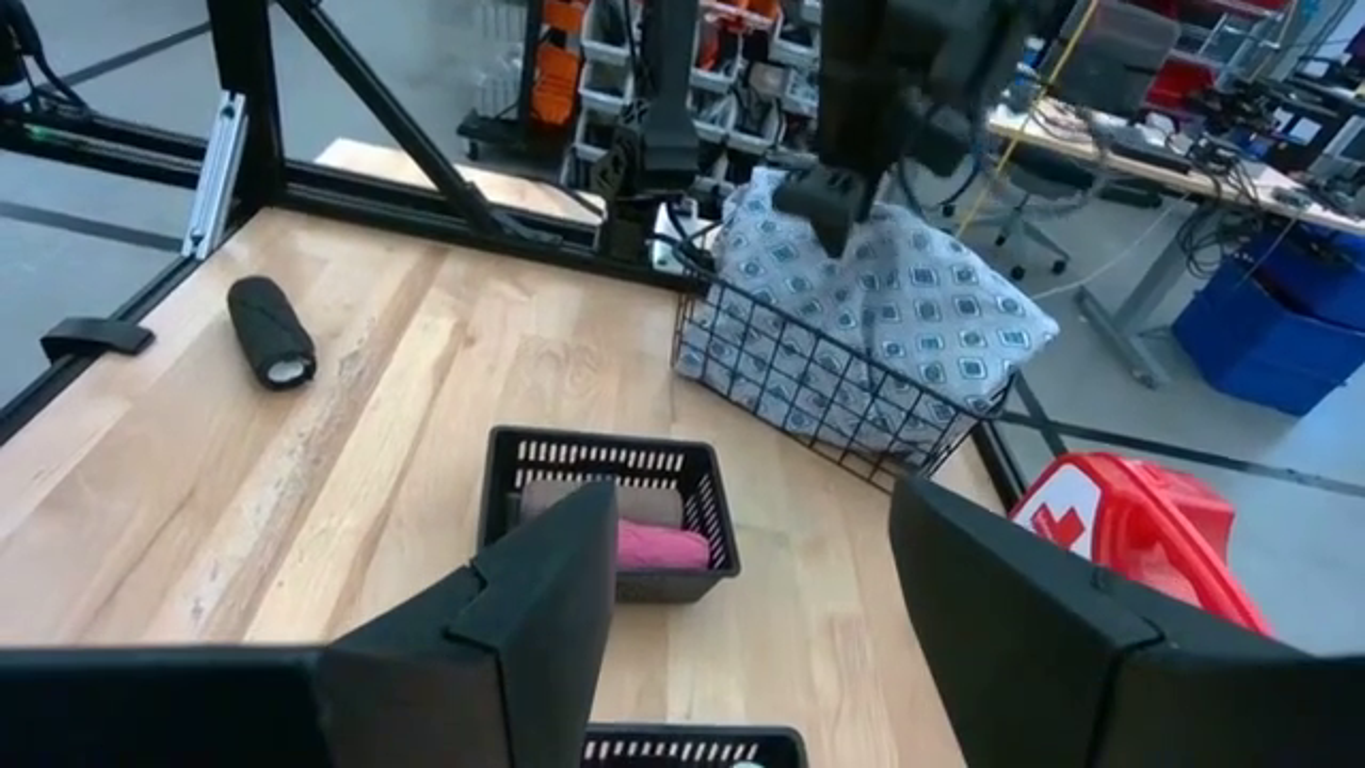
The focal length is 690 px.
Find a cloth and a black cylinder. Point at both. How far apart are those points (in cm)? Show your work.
Cloth: pixel (898, 338), depth: about 54.0 cm
Black cylinder: pixel (271, 338), depth: about 50.4 cm
Gap across the image: about 47.0 cm
Depth gap = 54.0 - 50.4 = 3.6 cm
Total distance = sqrt(gap across the image^2 + depth gap^2) = sqrt(47.0^2 + 3.6^2) = 47.1 cm
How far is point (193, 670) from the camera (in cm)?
3.5
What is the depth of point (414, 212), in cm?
71.7
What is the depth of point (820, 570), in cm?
50.3
